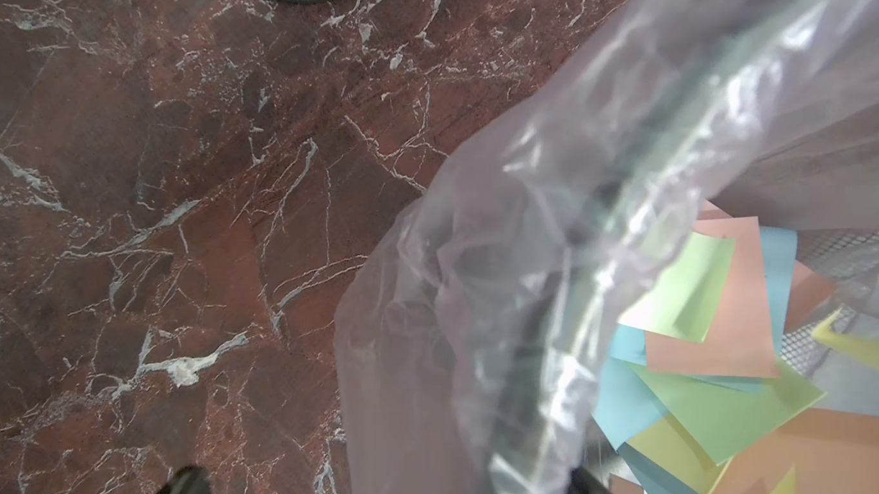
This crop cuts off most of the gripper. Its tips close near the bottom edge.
Is the blue sticky note located at column 631, row 407 to the gripper's left or to its right?
Answer:
Right.
How much more forward travel do the fingers need to be level with the blue sticky note located at column 631, row 407? Say it as you would aloud.
Answer:
Eleven centimetres.
is the pink sticky note located at column 737, row 348 on the gripper's right side
Answer:
Yep.
I need the approach-axis distance from the fingertips to the pink sticky note located at column 737, row 348. Say it as you would aloud.
Answer:
Ten centimetres.
